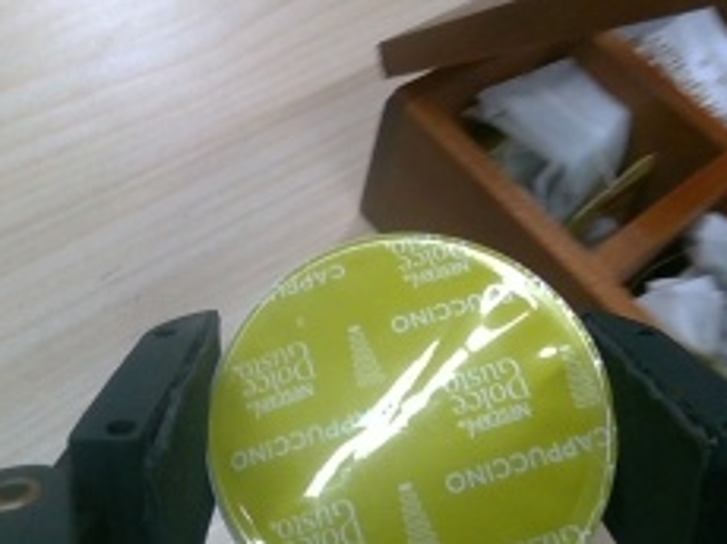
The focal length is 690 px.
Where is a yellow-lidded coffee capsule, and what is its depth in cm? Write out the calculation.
Position in the image: (412, 422)
Edge pixels: (213, 434), (611, 434)
Size in the image = 611 - 213 = 398 px
Real size ≈ 4.6 cm
Depth = focal length · real size / size in the image = 690 · 4.6 / 398 = 8.0 cm
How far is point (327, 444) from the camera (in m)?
0.077
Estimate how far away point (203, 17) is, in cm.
24.5
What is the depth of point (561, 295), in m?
0.156
